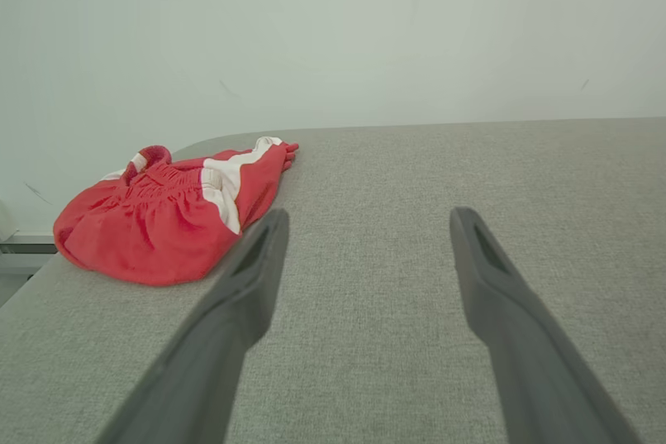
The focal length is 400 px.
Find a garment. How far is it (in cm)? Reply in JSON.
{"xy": [149, 227], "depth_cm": 29.1}
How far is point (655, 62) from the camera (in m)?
0.597
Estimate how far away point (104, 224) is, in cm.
30.1
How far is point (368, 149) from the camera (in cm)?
43.2
